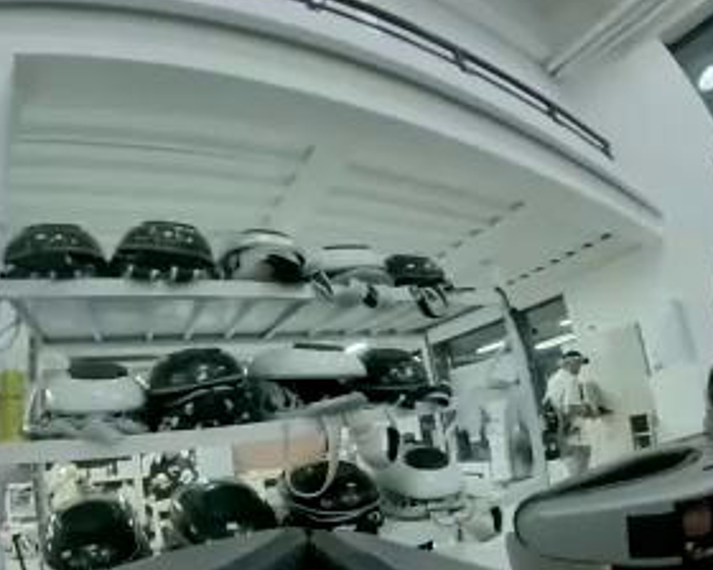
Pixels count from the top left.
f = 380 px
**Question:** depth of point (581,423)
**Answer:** 334.4 cm

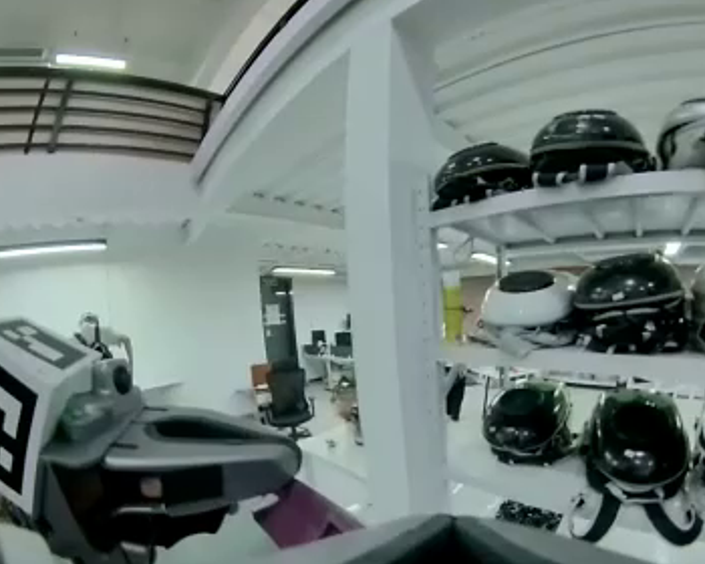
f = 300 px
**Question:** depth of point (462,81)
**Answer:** 162.2 cm

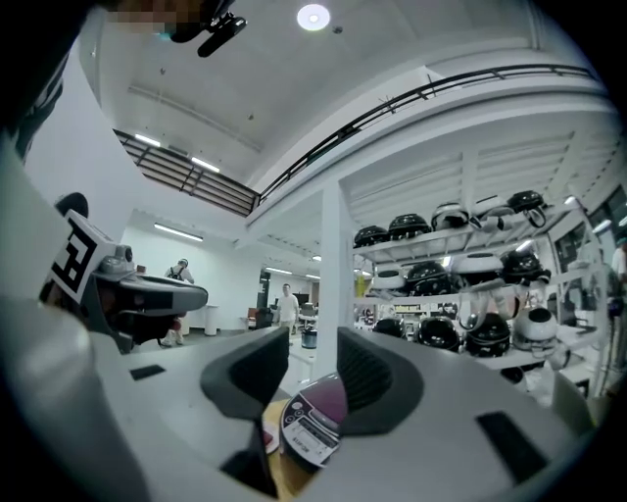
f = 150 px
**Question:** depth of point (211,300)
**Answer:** 341.2 cm

